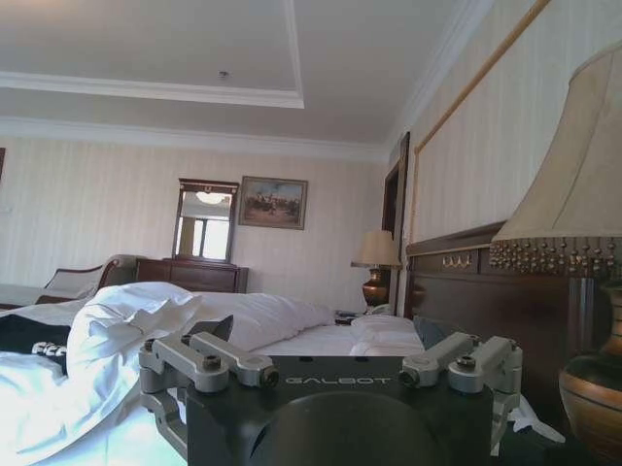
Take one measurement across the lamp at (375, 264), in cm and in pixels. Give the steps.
Real span ≈ 56.5 cm
Edges: (365, 233), (387, 297)
Apparent span = sqrt((387 - 365)^2 + (297 - 233)^2) = 68 px
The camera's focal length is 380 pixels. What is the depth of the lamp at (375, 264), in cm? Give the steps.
Distance from the camera = focal length * real span / apparent span = 380 * 56.5 / 68 = 315.7 cm
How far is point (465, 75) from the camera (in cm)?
205.9
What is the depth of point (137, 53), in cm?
313.1
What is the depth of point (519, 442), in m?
0.710
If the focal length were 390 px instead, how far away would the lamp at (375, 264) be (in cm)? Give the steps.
Distance from the camera = focal length * real span / apparent span = 390 * 56.5 / 68 = 324.0 cm
